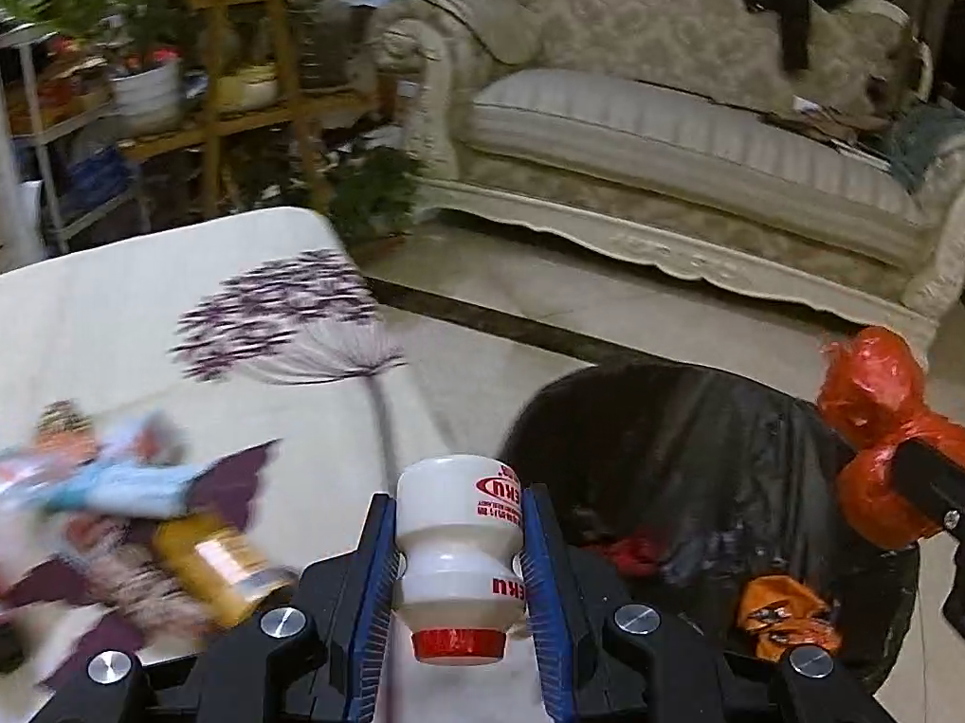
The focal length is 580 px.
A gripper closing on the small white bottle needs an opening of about 2.0 centimetres.
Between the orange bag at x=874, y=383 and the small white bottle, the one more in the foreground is the small white bottle.
